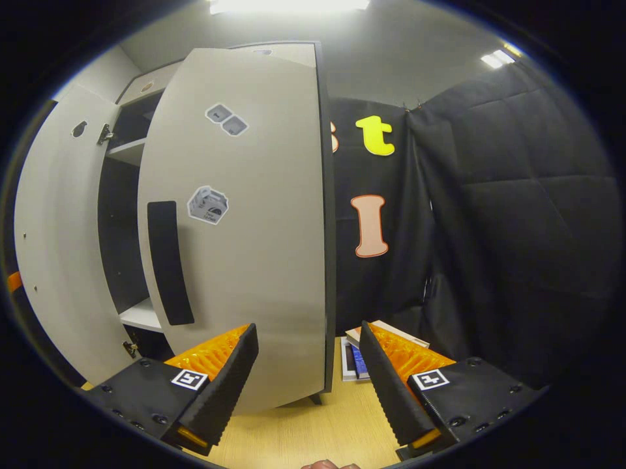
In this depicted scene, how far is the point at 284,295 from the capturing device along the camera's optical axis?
0.270 metres

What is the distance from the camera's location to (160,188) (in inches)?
7.64

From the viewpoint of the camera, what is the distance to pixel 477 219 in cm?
56.9

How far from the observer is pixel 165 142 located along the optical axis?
0.616ft

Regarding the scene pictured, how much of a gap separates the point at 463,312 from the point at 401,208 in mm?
609

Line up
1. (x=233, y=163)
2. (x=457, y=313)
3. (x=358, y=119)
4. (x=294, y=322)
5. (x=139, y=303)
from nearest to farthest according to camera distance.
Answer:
(x=233, y=163) → (x=294, y=322) → (x=139, y=303) → (x=457, y=313) → (x=358, y=119)

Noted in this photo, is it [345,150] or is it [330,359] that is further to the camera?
[345,150]

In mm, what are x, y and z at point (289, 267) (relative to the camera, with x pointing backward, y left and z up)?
(-271, 32, -50)

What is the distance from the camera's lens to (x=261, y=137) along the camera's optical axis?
242 mm

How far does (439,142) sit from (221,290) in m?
0.971

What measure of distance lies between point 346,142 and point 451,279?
826 mm

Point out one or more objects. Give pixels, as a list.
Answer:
- matt black handle (170, 262)
- pale wood-grain table (315, 436)

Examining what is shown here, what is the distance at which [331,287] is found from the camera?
0.299 m

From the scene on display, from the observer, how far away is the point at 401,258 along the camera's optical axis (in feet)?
2.899

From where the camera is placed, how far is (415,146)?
86.0 cm

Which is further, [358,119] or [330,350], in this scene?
[358,119]

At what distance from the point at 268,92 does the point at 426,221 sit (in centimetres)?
85.9

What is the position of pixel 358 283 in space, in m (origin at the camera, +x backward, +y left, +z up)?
(-0.840, -0.193, -0.236)
